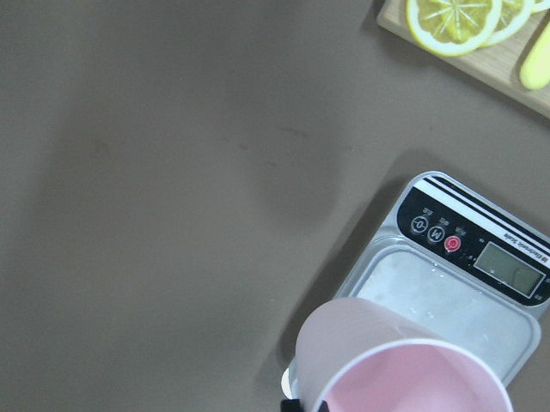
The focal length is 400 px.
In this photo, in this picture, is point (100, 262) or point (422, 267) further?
point (100, 262)

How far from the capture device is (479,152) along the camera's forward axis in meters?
0.296

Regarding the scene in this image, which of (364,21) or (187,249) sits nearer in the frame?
(364,21)

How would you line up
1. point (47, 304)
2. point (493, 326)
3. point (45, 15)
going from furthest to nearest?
1. point (47, 304)
2. point (493, 326)
3. point (45, 15)

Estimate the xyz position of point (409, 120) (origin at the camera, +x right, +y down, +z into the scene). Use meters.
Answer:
(0.097, -0.064, 0.289)

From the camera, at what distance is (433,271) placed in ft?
0.903

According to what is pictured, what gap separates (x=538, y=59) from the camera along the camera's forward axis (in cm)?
25.9

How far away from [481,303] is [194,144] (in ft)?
0.762

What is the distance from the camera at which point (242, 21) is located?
0.271 meters

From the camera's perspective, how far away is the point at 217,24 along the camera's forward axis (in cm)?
27.0

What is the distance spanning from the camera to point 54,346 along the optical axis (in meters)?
0.317

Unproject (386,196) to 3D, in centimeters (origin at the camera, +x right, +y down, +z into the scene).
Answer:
(8.3, -0.9, 30.1)

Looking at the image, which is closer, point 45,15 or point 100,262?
point 45,15

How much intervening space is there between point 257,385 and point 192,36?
0.274 m

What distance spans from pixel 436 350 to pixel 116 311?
0.234 meters

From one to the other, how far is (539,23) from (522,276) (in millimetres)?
176

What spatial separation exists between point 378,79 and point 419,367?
0.190 meters

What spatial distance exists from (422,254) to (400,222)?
0.026 metres

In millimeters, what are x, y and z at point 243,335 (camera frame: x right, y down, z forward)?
(-25, 102, 321)

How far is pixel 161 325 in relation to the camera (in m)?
0.317

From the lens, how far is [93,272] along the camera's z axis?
12.01 inches

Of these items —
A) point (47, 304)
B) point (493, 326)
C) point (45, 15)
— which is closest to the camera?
point (45, 15)

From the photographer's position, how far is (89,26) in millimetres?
267
